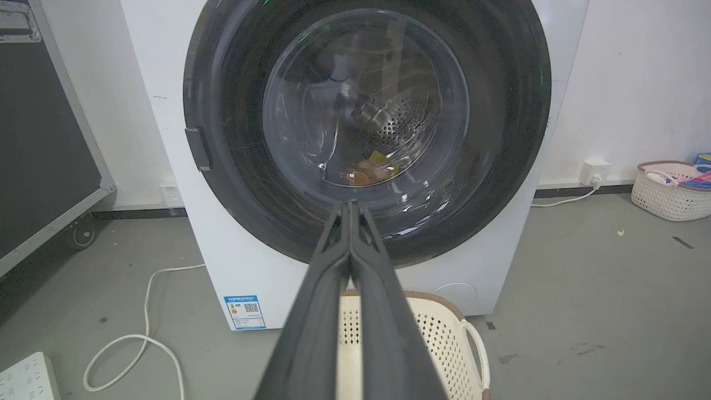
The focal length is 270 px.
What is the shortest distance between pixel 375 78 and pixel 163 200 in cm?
104.0

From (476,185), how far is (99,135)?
1211 millimetres

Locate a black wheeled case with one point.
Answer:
(39, 127)

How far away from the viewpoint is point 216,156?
383 mm

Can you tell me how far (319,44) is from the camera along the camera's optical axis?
360 mm

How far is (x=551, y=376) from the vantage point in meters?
0.53

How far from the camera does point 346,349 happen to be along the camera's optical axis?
54.5cm

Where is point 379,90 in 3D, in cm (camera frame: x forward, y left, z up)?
(41.0, -3.9, 15.8)

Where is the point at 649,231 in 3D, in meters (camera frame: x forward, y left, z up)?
(0.892, -1.041, -0.130)

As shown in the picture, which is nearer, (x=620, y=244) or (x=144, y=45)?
(x=144, y=45)

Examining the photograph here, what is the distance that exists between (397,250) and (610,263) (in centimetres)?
78.3

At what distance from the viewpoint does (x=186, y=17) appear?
0.33 metres

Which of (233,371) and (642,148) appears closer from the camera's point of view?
(233,371)

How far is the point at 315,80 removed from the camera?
15.51 inches

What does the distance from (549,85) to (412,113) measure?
182 millimetres

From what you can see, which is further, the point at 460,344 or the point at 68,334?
the point at 68,334

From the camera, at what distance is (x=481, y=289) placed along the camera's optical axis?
1.903ft

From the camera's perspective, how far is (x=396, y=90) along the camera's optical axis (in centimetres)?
41.1
